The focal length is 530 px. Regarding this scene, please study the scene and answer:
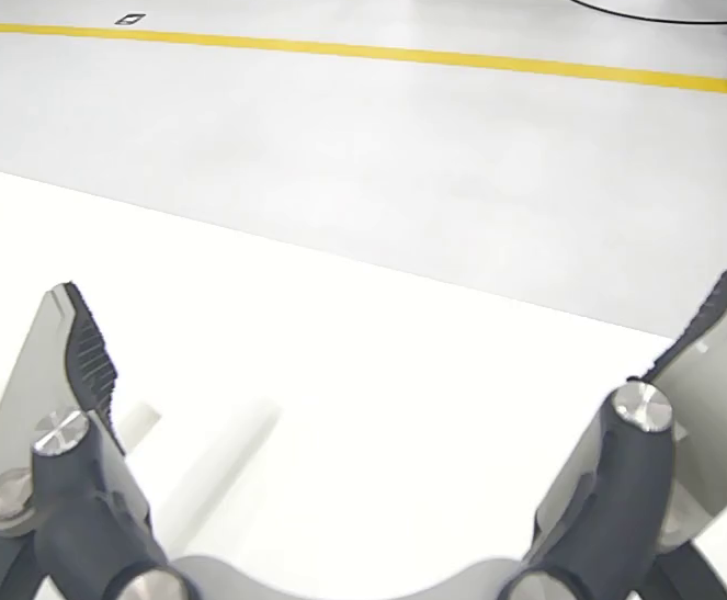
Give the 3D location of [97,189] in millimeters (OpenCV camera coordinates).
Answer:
(-823, -331, 1562)

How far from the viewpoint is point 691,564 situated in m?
0.09

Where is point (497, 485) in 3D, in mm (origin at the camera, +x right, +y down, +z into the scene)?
(76, 111, 318)

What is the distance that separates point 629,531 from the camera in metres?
0.07

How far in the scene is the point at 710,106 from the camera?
150.1 centimetres

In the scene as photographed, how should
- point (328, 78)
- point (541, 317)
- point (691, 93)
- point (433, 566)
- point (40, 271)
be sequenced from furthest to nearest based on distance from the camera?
point (328, 78), point (691, 93), point (40, 271), point (541, 317), point (433, 566)

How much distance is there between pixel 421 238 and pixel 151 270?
92.9 centimetres

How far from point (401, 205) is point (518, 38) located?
1014mm

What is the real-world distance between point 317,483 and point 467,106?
1519 mm

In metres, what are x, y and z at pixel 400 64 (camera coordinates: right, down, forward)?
(0.117, -0.856, 1.848)

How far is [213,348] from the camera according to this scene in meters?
0.36

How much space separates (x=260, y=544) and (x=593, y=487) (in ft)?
0.94

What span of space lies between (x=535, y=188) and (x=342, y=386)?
114.5 cm

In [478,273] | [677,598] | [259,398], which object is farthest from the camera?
[478,273]

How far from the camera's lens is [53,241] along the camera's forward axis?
1.524 ft

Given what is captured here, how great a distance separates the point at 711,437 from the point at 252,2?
2.75 meters

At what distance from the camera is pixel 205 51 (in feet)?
6.85

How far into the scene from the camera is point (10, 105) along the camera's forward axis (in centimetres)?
197.5

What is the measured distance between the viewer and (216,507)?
12.62 inches

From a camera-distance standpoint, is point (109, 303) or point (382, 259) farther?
point (382, 259)

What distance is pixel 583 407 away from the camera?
338mm

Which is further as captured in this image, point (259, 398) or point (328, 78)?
point (328, 78)

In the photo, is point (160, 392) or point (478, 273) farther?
point (478, 273)
